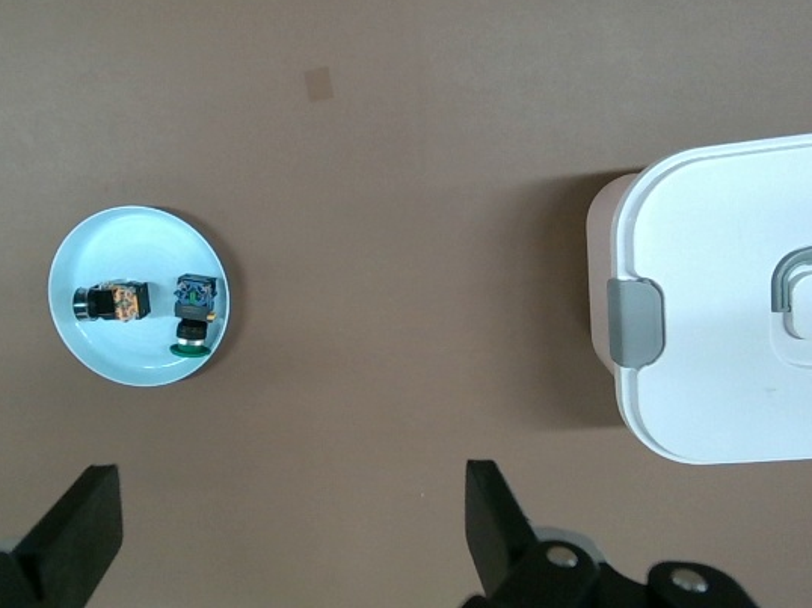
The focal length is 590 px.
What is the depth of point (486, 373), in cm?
59.0
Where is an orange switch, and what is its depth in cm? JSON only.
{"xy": [112, 304], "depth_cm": 56.6}
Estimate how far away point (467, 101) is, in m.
0.549
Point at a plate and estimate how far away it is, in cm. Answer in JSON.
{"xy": [133, 248], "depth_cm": 58.8}
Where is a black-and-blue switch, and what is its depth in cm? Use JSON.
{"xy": [196, 313], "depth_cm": 56.6}
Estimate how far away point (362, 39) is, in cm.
54.6
